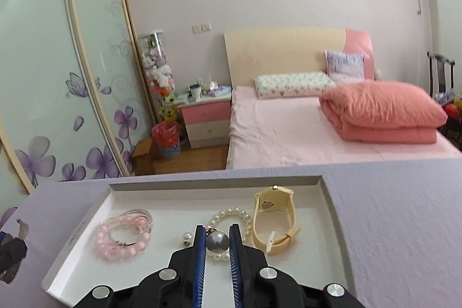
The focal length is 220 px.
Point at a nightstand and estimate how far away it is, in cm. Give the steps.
Pixel: (207, 116)
Edges: (204, 96), (210, 146)
Span in pixels = sqrt((210 - 204)**2 + (146 - 96)**2) = 50 px
Real span ~ 46.1 cm
Depth = focal length * real span / span in pixels = 220 * 46.1 / 50 = 202.8 cm
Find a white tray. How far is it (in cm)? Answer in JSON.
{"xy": [316, 259], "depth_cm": 20.1}
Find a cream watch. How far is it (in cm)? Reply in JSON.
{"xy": [274, 198], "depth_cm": 25.2}
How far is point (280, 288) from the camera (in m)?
0.065
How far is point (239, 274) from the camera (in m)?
0.079
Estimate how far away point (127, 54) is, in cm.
169.7
